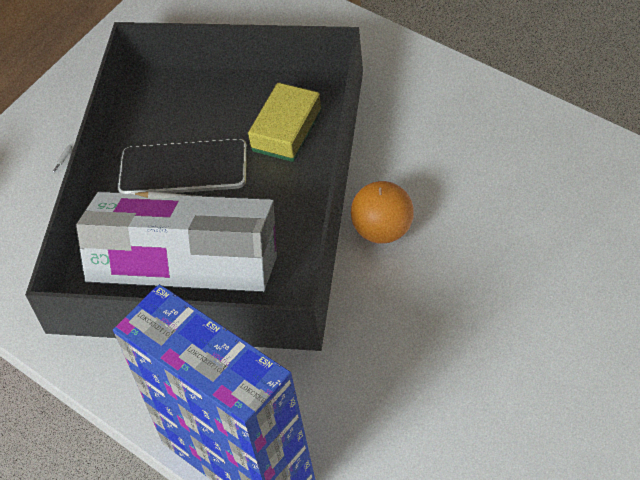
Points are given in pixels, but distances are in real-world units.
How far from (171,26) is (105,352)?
16.54 inches

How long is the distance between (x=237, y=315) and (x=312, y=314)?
0.256 feet

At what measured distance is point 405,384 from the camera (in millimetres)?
1210

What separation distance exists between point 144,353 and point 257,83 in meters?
0.552

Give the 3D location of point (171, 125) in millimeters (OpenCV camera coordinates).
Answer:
(-179, -138, 1448)

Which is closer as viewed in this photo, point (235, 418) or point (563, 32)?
point (235, 418)

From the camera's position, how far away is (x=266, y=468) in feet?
3.404

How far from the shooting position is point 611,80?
2.315 meters

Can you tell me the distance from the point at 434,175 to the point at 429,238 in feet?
0.293

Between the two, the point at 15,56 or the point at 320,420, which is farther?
the point at 15,56

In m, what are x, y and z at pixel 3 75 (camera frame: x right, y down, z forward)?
(-0.386, -0.201, 1.465)

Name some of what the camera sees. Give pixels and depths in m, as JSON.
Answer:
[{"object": "phone", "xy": [184, 167], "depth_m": 1.395}, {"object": "sponge", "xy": [285, 122], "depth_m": 1.388}]

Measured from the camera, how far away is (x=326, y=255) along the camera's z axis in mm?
1244

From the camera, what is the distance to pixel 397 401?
1.199 meters

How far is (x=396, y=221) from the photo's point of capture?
50.14 inches

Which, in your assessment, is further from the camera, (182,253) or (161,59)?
(161,59)

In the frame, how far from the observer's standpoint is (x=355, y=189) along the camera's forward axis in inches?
53.77

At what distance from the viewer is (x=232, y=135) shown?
142.9cm
